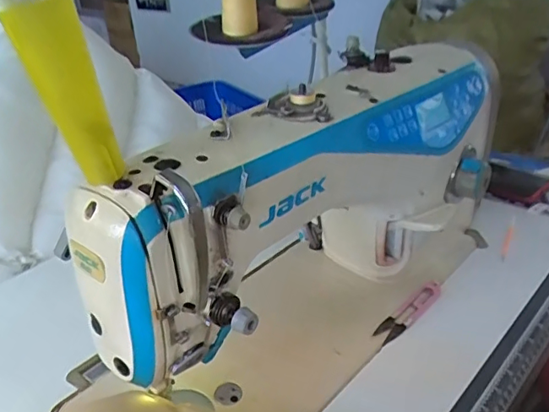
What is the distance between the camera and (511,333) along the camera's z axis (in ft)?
1.677

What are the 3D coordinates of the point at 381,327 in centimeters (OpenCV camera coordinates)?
(10.6, 12.0, 52.9)

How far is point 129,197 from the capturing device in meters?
0.331

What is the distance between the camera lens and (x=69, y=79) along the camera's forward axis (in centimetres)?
31.0

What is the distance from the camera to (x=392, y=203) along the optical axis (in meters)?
0.508

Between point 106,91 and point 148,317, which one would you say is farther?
point 106,91

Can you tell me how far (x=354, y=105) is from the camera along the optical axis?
484mm

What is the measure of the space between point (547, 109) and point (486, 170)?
1.822 metres

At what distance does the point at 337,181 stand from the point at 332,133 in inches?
1.69

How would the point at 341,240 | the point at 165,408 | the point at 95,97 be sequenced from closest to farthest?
the point at 95,97, the point at 165,408, the point at 341,240

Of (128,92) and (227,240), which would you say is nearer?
(227,240)

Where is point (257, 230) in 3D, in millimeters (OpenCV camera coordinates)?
(-13, 18, 393)

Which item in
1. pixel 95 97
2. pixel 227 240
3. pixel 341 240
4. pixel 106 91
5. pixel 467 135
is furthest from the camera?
pixel 106 91

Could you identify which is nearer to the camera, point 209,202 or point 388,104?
point 209,202

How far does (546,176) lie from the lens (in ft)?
2.449

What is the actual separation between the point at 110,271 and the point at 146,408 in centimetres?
12.6

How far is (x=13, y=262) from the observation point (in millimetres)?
658

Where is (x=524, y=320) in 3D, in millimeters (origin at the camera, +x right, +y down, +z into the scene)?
(247, 113, 527)

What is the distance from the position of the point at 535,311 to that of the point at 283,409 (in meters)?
0.275

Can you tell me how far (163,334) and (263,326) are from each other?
0.183 meters

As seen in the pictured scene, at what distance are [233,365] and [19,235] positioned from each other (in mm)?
348

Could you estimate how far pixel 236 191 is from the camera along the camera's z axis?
0.361m

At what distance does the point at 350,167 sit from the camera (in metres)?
0.440
